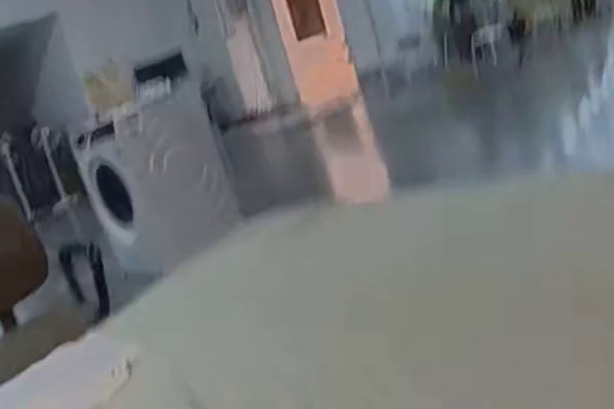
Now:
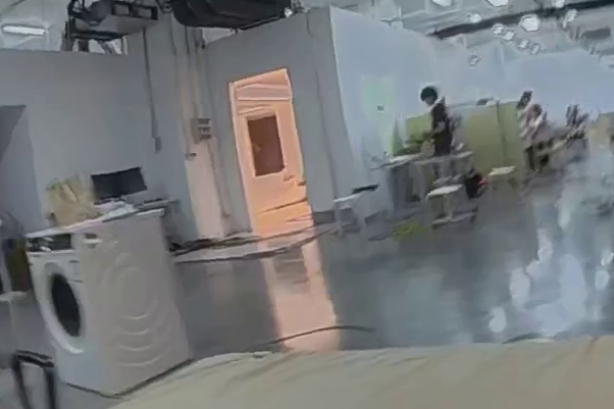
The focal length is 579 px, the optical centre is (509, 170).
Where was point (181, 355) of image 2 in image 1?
[231, 224]
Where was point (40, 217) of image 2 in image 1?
[85, 118]
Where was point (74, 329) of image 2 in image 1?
[126, 217]
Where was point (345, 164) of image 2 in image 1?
[386, 21]
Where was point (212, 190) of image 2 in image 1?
[255, 62]
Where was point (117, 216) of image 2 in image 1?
[156, 99]
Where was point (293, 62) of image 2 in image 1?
out of view
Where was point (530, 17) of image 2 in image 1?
out of view
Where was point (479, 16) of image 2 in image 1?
out of view
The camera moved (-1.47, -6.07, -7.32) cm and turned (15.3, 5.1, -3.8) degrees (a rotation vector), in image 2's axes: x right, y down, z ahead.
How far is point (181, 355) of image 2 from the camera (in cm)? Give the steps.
Same point in image 1: (231, 224)
Lens distortion: too large to triangulate
Estimated depth ≈ 265.7 cm
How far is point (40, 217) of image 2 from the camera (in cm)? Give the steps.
Same point in image 1: (85, 118)
Lens distortion: too large to triangulate
Estimated depth ≈ 551.6 cm
